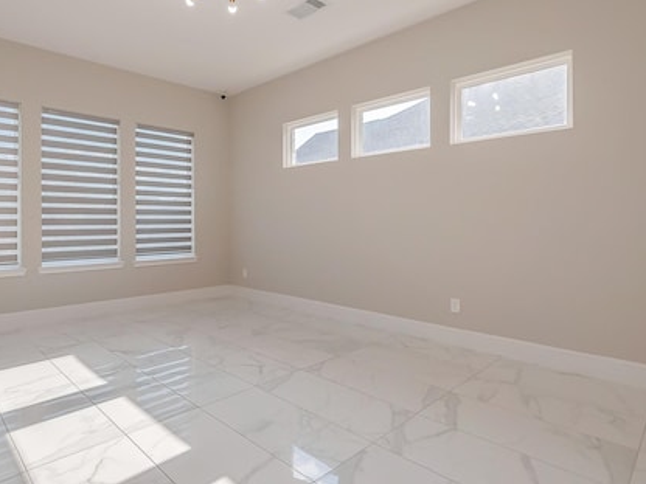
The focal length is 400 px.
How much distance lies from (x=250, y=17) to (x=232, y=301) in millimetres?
3656

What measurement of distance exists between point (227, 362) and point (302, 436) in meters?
1.24

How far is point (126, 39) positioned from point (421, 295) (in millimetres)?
4021

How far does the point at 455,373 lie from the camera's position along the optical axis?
3271 millimetres

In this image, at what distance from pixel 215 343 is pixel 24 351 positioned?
1661 millimetres

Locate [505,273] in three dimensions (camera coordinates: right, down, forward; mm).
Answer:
(1493, 252, 3668)

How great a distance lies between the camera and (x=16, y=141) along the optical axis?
3.82 m

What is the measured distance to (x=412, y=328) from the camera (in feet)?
13.7

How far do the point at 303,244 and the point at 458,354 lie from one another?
219 centimetres

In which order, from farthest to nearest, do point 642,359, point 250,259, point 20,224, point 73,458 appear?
point 250,259 > point 20,224 > point 642,359 > point 73,458

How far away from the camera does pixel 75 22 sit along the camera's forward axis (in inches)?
135

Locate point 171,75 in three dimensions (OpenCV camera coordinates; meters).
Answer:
(-2.03, -2.22, 4.92)

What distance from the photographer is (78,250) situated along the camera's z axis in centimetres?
439

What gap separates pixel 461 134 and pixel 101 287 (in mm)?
4318

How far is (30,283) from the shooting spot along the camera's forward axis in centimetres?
394

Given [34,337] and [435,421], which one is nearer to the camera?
[435,421]

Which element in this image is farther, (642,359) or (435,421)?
(642,359)

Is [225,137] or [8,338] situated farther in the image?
[225,137]

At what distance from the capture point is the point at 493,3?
11.8 ft

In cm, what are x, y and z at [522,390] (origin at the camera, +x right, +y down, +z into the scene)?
(132, 100, 303)

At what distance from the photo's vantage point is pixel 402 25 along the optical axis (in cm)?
402

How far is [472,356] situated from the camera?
3.68m

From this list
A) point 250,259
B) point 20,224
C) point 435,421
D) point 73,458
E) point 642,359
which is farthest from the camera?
point 250,259
